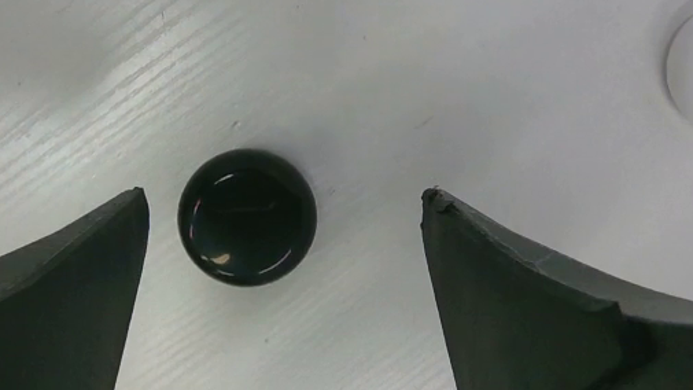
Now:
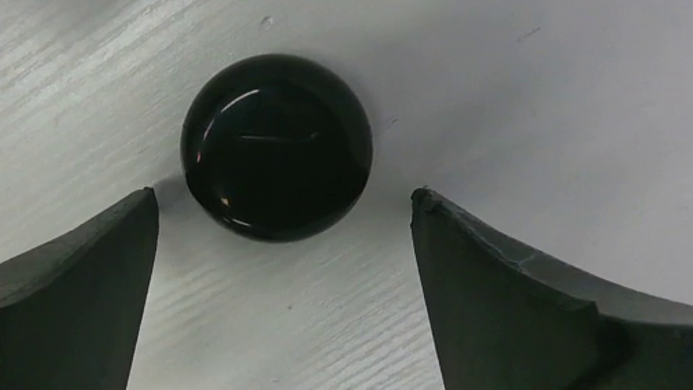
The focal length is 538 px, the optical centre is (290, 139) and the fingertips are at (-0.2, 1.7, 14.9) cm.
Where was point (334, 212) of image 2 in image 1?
[292, 260]
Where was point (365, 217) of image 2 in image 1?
[318, 265]
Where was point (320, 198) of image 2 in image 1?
[280, 250]
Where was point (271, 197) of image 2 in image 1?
[244, 252]
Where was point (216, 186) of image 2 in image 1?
[204, 247]
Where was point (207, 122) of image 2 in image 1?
[196, 200]
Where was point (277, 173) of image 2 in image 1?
[248, 234]
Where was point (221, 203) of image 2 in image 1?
[208, 261]
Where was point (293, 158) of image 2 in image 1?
[259, 223]
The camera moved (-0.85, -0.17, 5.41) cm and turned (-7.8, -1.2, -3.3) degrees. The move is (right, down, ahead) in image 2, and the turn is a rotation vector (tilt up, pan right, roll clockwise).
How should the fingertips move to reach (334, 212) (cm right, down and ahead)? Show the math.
In image 1: (292, 260)
Lens distortion: small
Corrected for the turn = (292, 260) rotated by (7.8, 1.2, 3.3) degrees = (298, 185)
Disparity in x = 298 − 334 = -36 px
Pixels from centre = 298 − 290 = 8 px
Depth = (focal length × move right − pixels from centre × move ahead) / disparity = (538 × (-0.85) − 8 × 5.41) / (-36) = (-457.3 − 43.28) / (-36) = -500.58 / (-36) = 13.9 cm
Right of the camera = (x − centre x) × depth / focal length = (334 − 290) × 13.9 / 538 = 1.1 cm
Down from the camera = (y − centre y) × depth / focal length = (212 − 139) × 13.9 / 538 = 1.9 cm
From the fingertips = (right, down, depth) − fingertips = (1.1, 1.9, 13.9) − (-0.2, 1.7, 14.9) = (1.3, 0.2, -1.0) cm
Would the fingertips close on that exact spot? yes
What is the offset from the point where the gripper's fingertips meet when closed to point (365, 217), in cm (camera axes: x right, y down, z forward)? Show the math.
In image 1: (318, 265)
Lens distortion: small
Corrected for the turn = (318, 265) rotated by (7.8, 1.2, 3.3) degrees = (324, 191)
Disparity in x = 324 − 365 = -41 px
Pixels from centre = 324 − 290 = 34 px
Depth = (focal length × move right − pixels from centre × move ahead) / disparity = (538 × (-0.85) − 34 × 5.41) / (-41) = (-457.3 − 183.94) / (-41) = -641.24 / (-41) = 15.6 cm
Right of the camera = (x − centre x) × depth / focal length = (365 − 290) × 15.6 / 538 = 2.2 cm
Down from the camera = (y − centre y) × depth / focal length = (217 − 139) × 15.6 / 538 = 2.3 cm
From the fingertips = (right, down, depth) − fingertips = (2.2, 2.3, 15.6) − (-0.2, 1.7, 14.9) = (2.4, 0.6, 0.7) cm
Would the fingertips close on that exact spot? maybe
